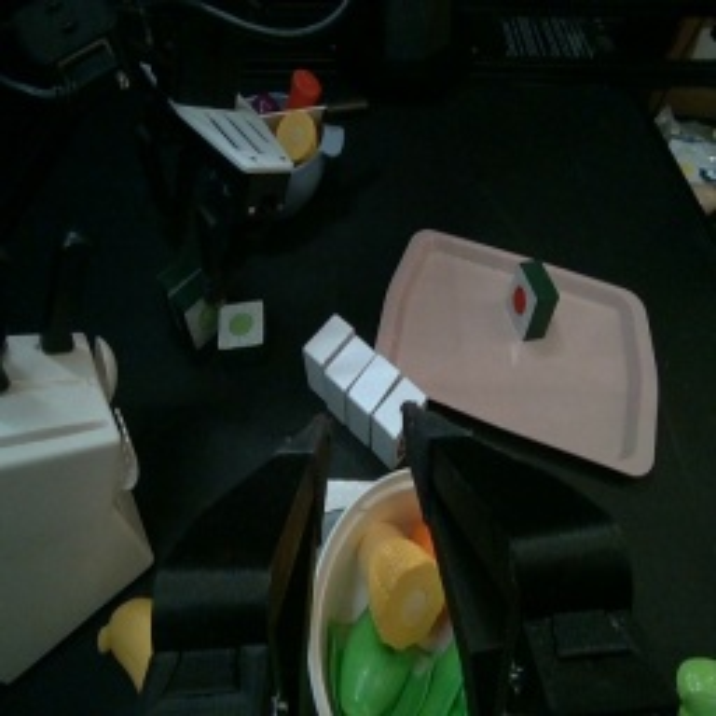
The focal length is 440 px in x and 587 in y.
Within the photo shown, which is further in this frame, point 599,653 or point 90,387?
point 90,387

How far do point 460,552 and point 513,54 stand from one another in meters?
0.712

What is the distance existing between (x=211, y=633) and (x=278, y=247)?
43.6 centimetres

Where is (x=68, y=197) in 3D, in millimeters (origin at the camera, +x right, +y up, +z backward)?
(-346, 147, -517)

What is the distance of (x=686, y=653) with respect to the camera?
0.289 metres

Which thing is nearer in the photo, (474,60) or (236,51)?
(236,51)

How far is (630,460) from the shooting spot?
13.72 inches

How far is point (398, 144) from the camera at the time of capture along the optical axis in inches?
21.94

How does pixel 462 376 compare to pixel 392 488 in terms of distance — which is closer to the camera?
pixel 392 488

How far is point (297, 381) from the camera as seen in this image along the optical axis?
0.394 m

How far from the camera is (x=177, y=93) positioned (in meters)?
0.253

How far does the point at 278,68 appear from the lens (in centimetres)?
62.1

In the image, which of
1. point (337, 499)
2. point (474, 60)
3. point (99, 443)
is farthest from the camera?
point (474, 60)

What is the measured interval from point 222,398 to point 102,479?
0.505 feet

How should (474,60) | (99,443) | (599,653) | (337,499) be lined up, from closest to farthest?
(599,653), (99,443), (337,499), (474,60)

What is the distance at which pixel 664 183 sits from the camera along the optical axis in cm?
52.4

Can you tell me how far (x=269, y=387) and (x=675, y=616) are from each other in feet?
1.093

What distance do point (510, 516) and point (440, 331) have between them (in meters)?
0.364

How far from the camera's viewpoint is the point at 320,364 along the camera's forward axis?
1.159ft

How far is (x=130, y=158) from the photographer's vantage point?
554mm

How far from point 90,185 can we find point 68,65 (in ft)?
1.186

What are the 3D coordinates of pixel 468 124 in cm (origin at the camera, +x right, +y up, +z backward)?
(14.5, 23.6, -58.0)

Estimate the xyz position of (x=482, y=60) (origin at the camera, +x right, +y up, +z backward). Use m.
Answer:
(0.179, 0.330, -0.635)
